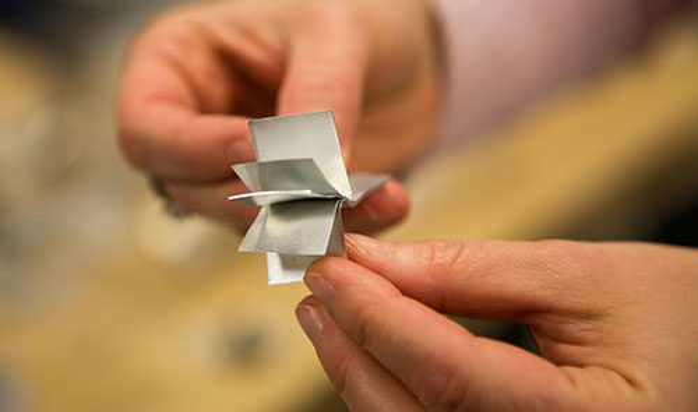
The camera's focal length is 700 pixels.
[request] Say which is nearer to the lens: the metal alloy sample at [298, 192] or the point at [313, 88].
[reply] metal alloy sample at [298, 192]
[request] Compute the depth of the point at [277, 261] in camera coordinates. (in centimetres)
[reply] 18.2
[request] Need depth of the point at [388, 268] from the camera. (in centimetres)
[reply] 18.1
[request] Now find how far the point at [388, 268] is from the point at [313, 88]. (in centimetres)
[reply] 7.2
